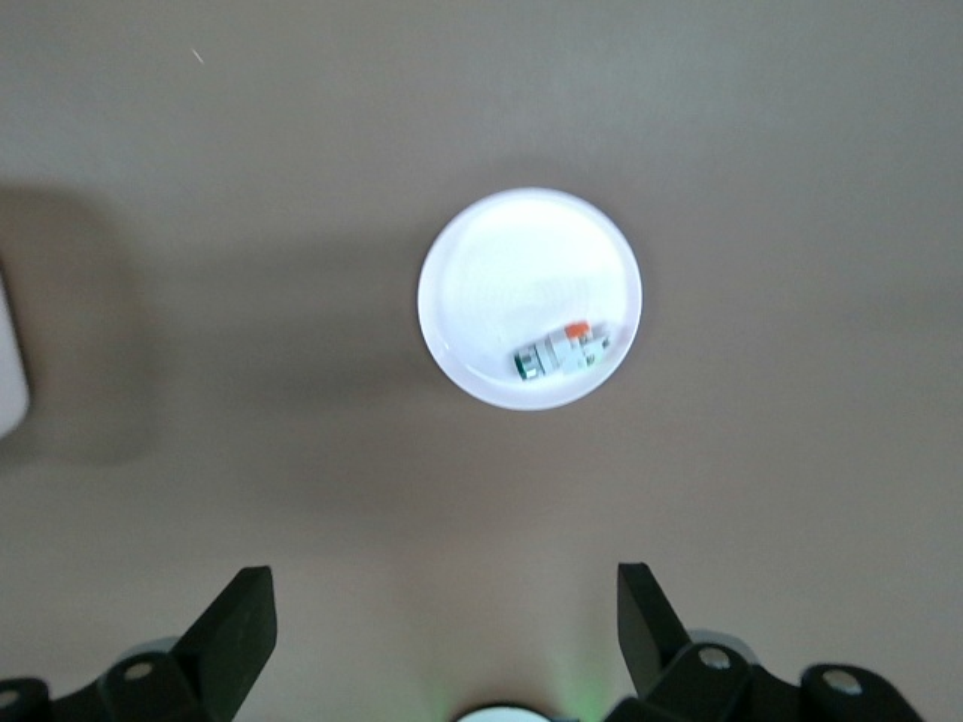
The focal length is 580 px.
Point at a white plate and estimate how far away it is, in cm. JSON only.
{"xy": [530, 262], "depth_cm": 48.0}
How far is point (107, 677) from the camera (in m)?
0.103
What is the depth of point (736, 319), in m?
0.497
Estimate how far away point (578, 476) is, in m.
0.549
